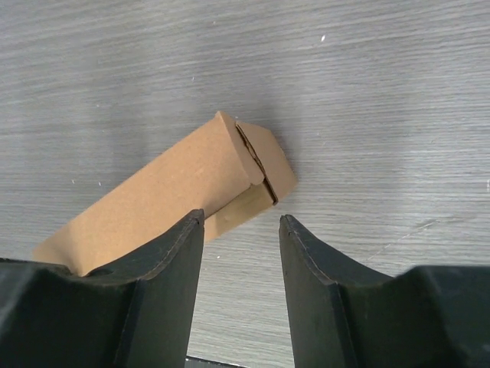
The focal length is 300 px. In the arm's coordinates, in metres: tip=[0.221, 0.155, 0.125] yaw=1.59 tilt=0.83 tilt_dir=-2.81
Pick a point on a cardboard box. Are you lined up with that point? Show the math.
Cardboard box: at (228, 169)
Going straight down, the gripper lands at: (252, 212)
Gap right in the image ~ -0.009 m
Gap up in the image ~ 0.025 m
Image right, in the arm's axes = (cos(yaw), sin(yaw)) = (cos(1.59), sin(1.59)) = (-0.019, 1.000)
Image up, in the arm's axes = (-sin(yaw), cos(yaw)) = (-1.000, -0.019)
Move = gap right * image right + gap up * image up = -0.009 * (-0.019, 1.000) + 0.025 * (-1.000, -0.019) = (-0.025, -0.009) m
Goal = tip + move = (0.221, 0.155) + (-0.025, -0.009) = (0.196, 0.146) m
Distance to move = sqrt((-0.025)**2 + (-0.009)**2) = 0.027 m
Lined up (within 0.02 m)? 0.027 >= 0.02, so no
